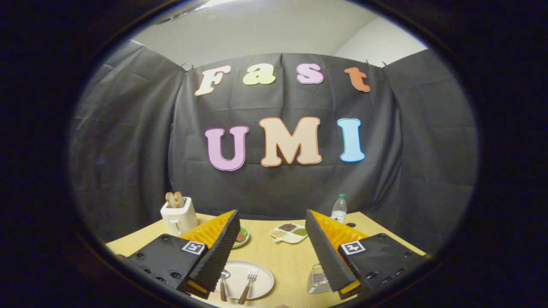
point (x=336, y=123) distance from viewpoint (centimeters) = 77.2
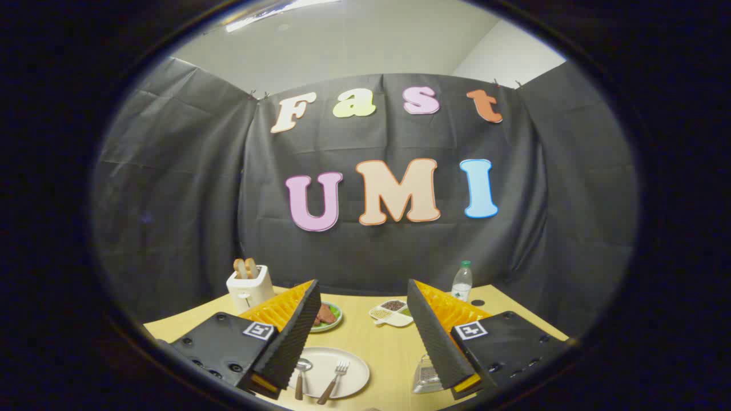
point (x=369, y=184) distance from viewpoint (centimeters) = 82.1
